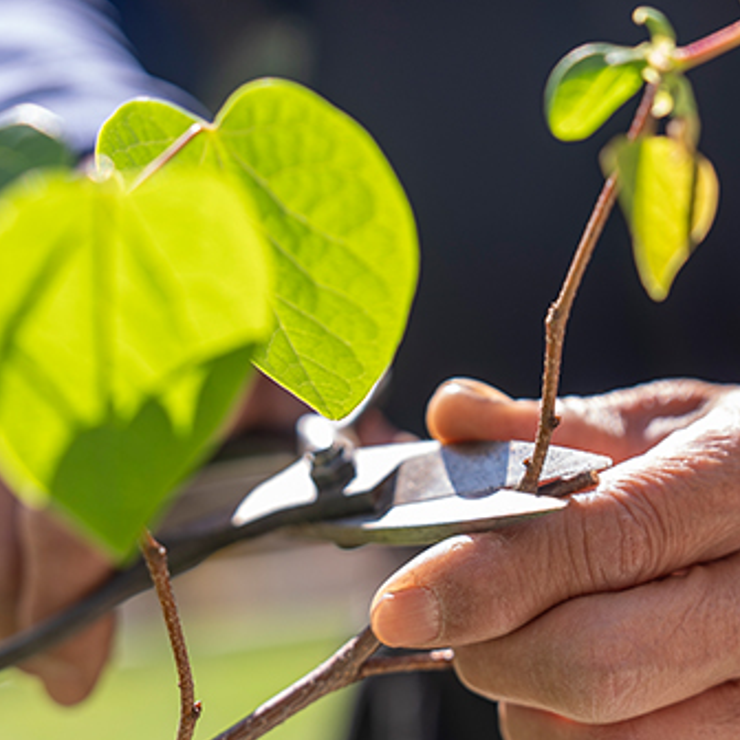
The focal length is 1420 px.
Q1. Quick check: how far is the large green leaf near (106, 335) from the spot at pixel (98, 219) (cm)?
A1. ~2.0 cm

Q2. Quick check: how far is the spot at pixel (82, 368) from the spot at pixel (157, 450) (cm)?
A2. ~1.9 cm

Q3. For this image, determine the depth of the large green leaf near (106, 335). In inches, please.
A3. ~9.5 in

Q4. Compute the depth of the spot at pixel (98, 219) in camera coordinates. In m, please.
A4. ~0.241 m

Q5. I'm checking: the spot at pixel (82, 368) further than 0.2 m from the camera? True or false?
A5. true

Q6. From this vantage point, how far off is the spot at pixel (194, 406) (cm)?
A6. ~24.3 cm

